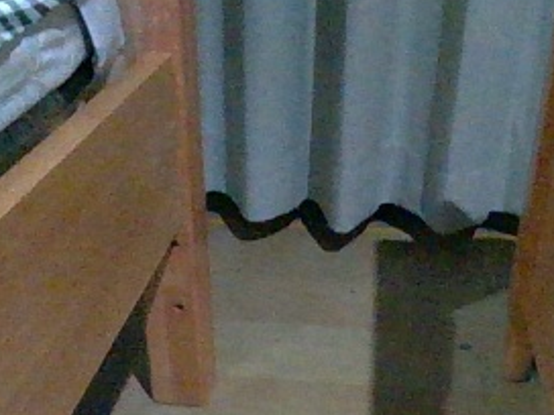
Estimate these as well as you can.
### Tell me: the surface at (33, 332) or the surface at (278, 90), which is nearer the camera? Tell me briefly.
That would be the surface at (33, 332).

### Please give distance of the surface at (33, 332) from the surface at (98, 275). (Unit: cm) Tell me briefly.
~10.0 cm

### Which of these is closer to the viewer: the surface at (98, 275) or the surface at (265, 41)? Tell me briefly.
The closer one is the surface at (98, 275).

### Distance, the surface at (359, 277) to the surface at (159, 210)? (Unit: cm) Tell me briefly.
Somewhere around 49.7 cm.

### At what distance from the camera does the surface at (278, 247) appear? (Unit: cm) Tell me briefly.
Depth: 119.8 cm.

